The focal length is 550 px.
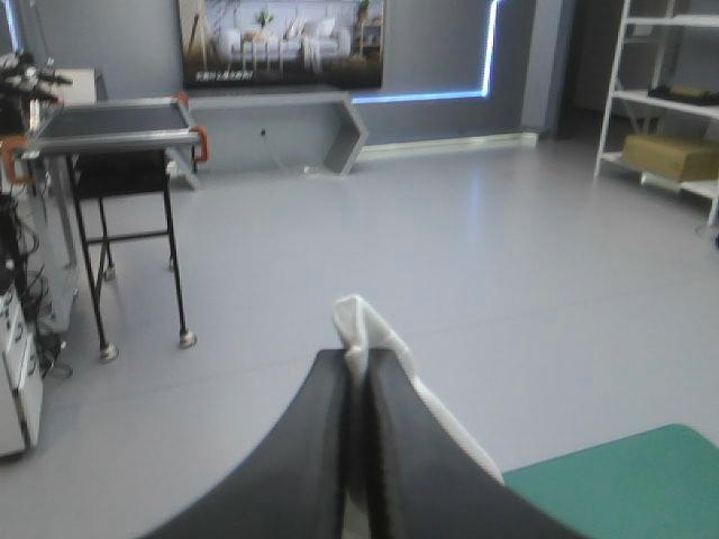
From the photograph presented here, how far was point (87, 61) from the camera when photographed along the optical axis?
11.567ft

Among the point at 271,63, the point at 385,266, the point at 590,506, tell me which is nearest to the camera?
the point at 590,506

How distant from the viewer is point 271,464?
0.244 ft

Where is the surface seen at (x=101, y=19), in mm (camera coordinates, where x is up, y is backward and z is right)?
(1375, -3465, -1563)

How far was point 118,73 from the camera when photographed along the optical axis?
3.60 meters

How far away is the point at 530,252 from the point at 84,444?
7.193 ft

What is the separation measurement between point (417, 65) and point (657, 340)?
9.241 feet

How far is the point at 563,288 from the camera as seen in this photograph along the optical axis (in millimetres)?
2560

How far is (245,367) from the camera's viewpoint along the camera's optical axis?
2036 mm

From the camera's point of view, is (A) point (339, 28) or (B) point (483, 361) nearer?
(B) point (483, 361)

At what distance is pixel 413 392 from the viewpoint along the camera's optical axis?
9.6cm

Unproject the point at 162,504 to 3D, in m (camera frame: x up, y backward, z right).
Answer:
(-0.701, -1.494, -0.513)

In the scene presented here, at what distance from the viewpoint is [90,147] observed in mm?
1939

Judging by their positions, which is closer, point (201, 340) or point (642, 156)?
point (201, 340)

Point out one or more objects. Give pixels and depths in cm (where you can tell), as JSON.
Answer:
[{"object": "white T-shirt", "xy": [360, 320]}, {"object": "teal-green tabletop", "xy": [635, 484], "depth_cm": 81.7}]

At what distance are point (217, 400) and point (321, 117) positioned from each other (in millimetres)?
2597

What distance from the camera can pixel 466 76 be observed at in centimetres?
450.9

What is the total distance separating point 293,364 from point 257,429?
13.38 inches
